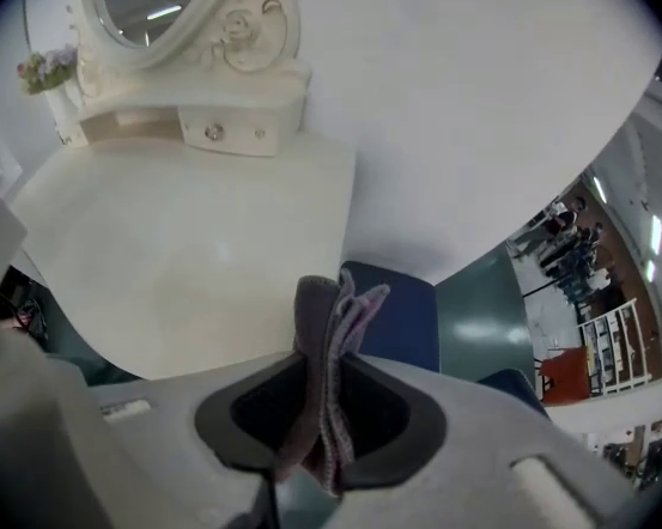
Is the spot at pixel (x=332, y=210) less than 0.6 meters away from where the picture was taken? Yes
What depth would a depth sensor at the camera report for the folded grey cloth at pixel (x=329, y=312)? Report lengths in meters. 0.106 meters
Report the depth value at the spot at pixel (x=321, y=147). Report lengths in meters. 0.305 meters
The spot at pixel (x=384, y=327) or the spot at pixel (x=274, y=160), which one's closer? The spot at pixel (x=274, y=160)
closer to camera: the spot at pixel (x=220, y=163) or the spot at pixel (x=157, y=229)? The spot at pixel (x=157, y=229)
